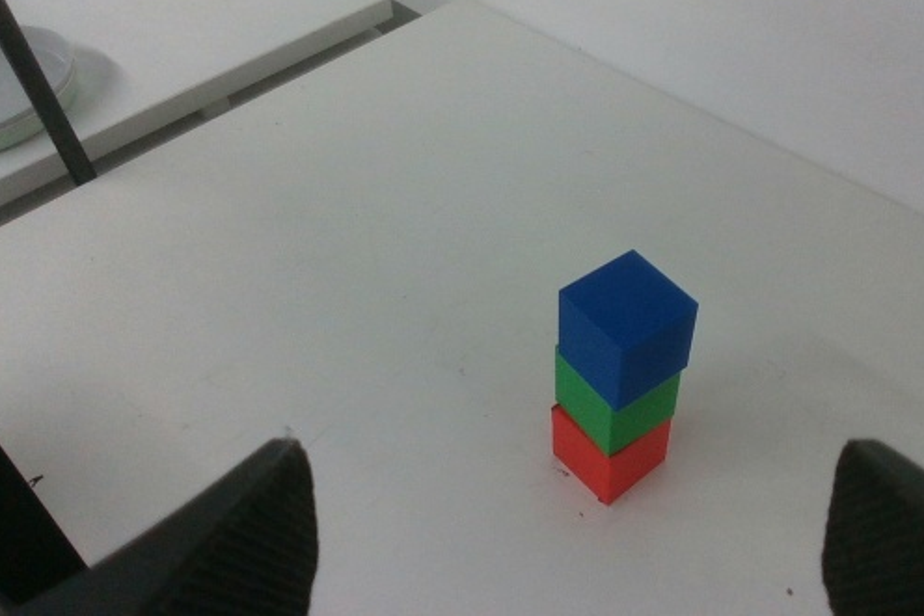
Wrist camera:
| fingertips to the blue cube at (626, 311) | 0.302 m |
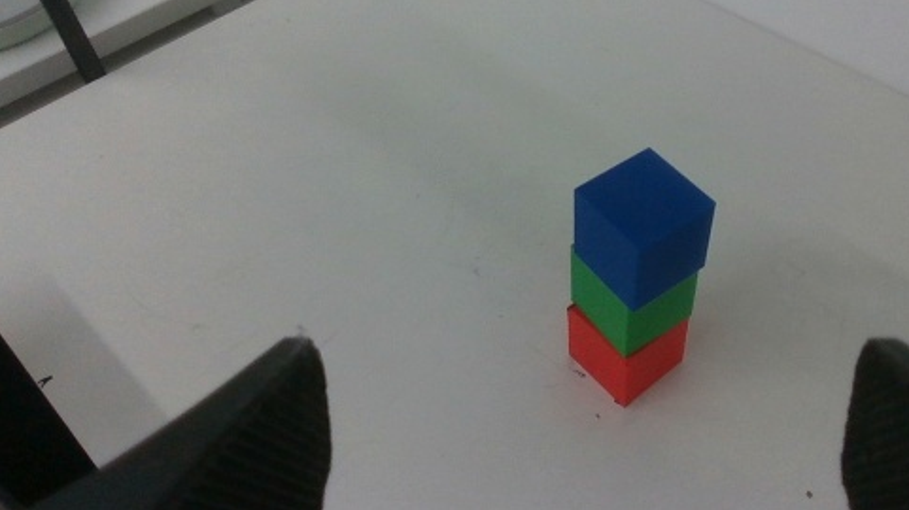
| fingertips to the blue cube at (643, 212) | 0.301 m |
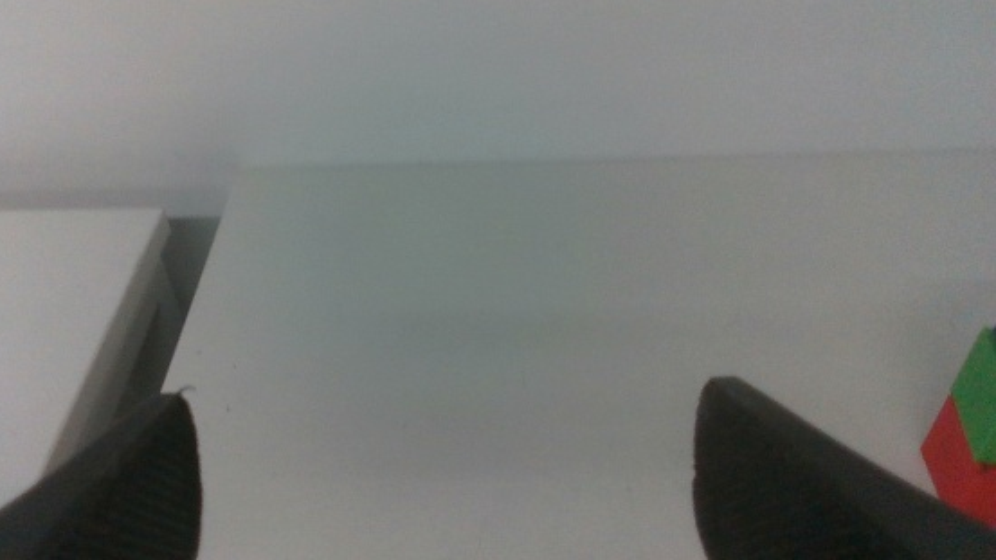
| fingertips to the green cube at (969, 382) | 0.416 m |
